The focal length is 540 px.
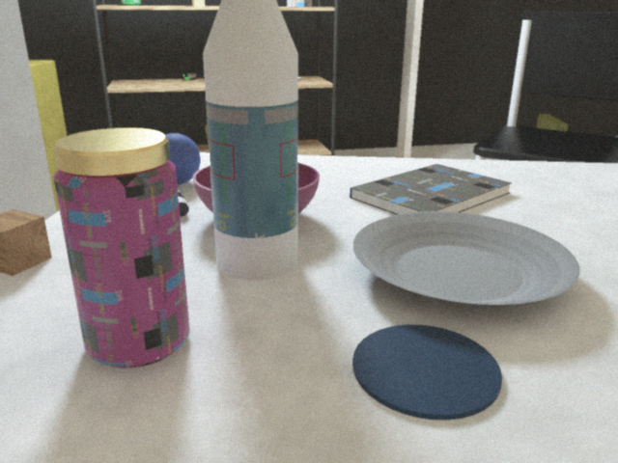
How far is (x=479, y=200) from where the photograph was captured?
657 millimetres

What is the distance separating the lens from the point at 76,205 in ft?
1.020

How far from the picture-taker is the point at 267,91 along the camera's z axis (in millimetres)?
415

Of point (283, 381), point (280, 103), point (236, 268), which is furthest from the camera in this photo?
point (236, 268)

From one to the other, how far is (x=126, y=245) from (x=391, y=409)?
0.607 feet

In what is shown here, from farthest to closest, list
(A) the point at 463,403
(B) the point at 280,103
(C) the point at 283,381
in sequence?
(B) the point at 280,103 → (C) the point at 283,381 → (A) the point at 463,403

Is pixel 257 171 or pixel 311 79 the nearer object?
pixel 257 171

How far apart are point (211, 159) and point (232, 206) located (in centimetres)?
4.3

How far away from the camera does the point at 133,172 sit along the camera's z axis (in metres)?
0.310

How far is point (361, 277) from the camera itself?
0.481m

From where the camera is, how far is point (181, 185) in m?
0.718

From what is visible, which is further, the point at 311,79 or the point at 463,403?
the point at 311,79

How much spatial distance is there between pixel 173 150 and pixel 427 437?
49.5cm

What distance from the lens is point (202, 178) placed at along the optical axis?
24.03 inches

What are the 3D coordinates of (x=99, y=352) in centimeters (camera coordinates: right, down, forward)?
(-13.5, 7.8, 35.0)

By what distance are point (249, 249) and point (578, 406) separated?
0.268 m

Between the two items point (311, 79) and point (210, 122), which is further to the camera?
point (311, 79)

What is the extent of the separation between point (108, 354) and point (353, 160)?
56.3 centimetres

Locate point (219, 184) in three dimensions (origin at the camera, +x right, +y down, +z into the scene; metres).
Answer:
(-0.074, -0.039, 0.451)

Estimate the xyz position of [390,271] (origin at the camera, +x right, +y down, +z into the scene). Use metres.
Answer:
(0.071, 0.035, 0.474)

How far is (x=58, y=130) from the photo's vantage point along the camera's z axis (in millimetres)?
1948

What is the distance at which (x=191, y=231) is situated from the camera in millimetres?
575

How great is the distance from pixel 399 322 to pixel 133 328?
193 mm
